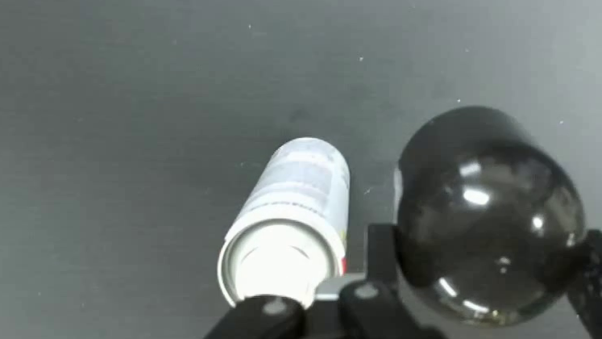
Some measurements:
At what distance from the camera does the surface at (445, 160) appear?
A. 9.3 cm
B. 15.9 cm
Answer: B
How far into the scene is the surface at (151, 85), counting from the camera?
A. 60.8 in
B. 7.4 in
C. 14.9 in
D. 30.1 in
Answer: C
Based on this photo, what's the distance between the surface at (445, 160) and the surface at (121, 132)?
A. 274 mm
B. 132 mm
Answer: A
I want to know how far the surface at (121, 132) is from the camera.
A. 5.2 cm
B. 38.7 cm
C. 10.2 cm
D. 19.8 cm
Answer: B
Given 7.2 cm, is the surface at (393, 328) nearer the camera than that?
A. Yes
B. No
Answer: B
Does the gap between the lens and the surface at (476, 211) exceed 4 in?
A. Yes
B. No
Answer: A
